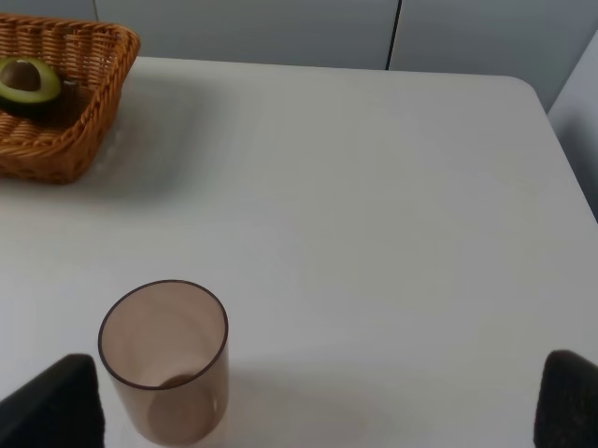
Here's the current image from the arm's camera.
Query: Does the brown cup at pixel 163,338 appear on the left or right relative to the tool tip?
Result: left
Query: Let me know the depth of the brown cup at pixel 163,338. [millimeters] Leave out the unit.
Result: 370
